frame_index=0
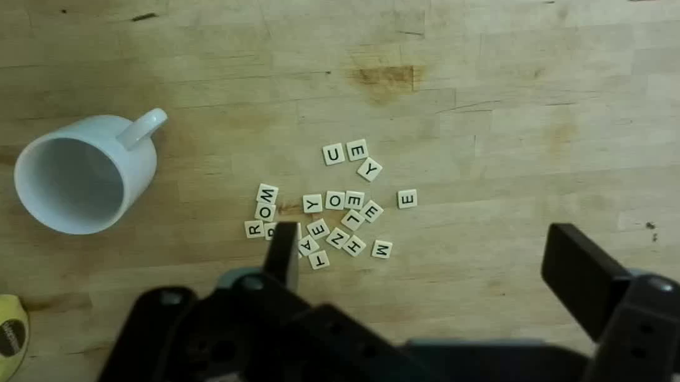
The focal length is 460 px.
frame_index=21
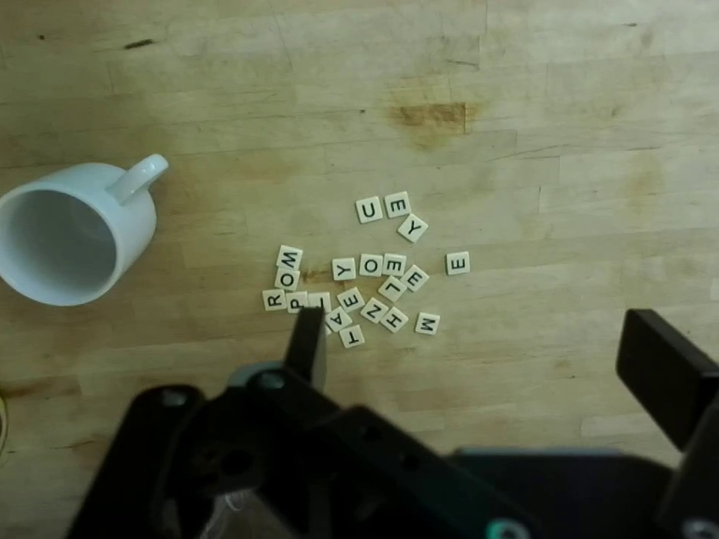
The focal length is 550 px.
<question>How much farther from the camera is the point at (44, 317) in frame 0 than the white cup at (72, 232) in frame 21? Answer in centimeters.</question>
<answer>7.0 cm</answer>
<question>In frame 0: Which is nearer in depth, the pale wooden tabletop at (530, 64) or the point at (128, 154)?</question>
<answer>the point at (128, 154)</answer>
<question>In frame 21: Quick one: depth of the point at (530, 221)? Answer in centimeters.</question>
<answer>45.2 cm</answer>
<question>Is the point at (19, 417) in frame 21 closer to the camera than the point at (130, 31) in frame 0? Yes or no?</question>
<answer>no</answer>
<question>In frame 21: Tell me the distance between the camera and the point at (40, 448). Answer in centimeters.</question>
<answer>52.7 cm</answer>
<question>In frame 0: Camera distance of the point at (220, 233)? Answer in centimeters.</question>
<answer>47.2 cm</answer>
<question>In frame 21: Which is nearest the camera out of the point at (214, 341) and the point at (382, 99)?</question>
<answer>the point at (382, 99)</answer>
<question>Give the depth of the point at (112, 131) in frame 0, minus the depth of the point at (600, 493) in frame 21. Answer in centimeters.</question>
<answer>27.8 cm</answer>
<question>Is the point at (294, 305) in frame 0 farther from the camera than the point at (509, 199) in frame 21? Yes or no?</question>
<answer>no</answer>
